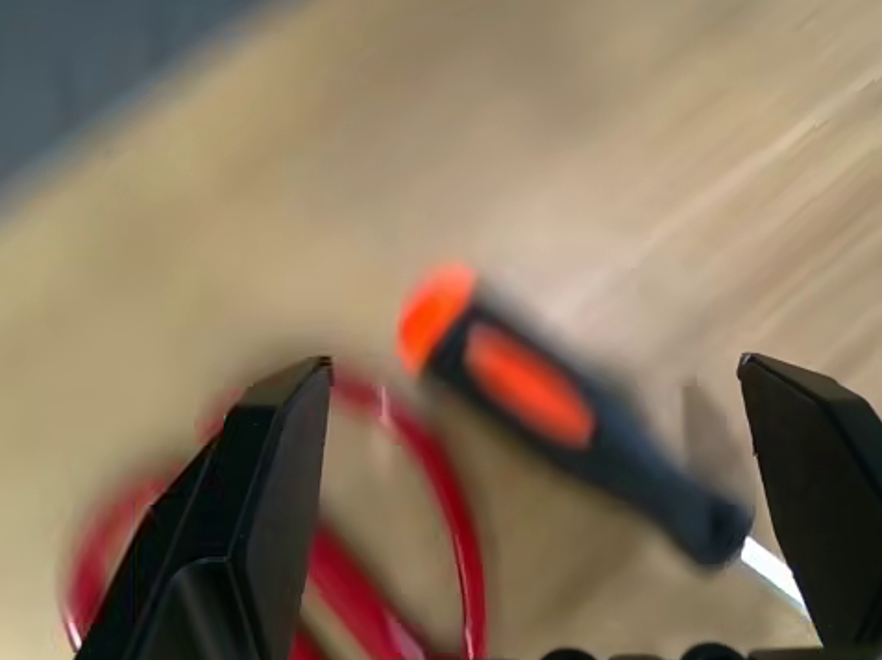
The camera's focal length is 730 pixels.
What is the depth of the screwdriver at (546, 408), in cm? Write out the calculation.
Physical size ~ 9.6 cm
Edge pixels: (411, 296), (729, 559)
Size in the image = sqrt((729 - 411)**2 + (559 - 296)**2) = 413 px
Depth = focal length * physical size / size in the image = 730 * 9.6 / 413 = 17.0 cm
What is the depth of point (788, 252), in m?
0.17
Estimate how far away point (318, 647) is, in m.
0.17
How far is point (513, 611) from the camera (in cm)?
16.9
